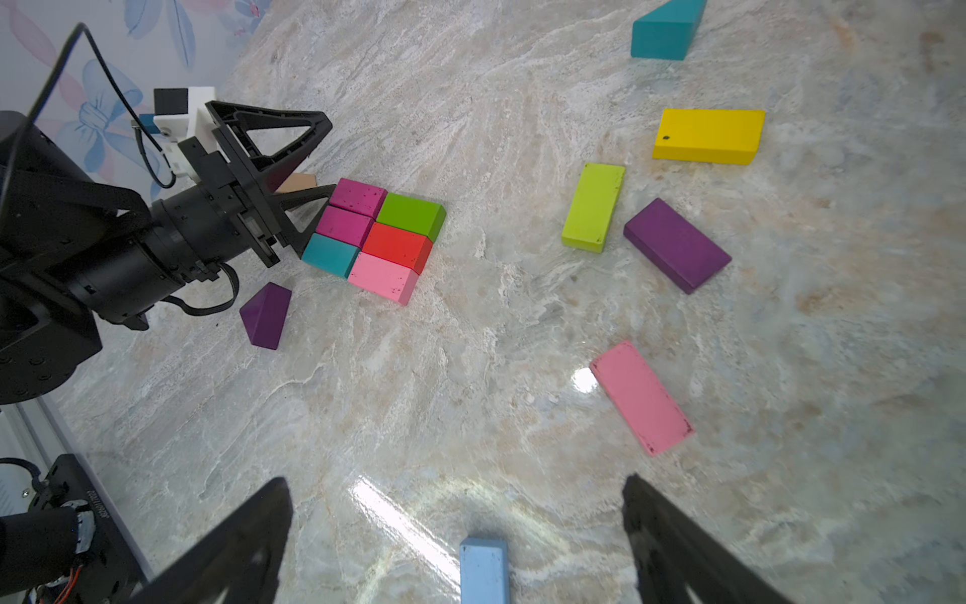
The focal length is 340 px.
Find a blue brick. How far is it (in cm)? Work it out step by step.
Pixel: (483, 569)
Opposite edges: (460, 570), (508, 570)
Span in the image = 508 - 460 = 48 px
True span ~ 3.0 cm
Distance = focal length * true span / span in the image = 340 * 3.0 / 48 = 21.2 cm
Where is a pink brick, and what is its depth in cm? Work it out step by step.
Pixel: (642, 396)
Opposite edges: (620, 413), (662, 384)
Span in the image = sqrt((662 - 620)**2 + (413 - 384)**2) = 51 px
True span ~ 3.0 cm
Distance = focal length * true span / span in the image = 340 * 3.0 / 51 = 20.0 cm
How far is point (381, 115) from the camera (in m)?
0.376
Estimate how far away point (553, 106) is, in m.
0.303
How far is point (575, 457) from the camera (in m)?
0.223
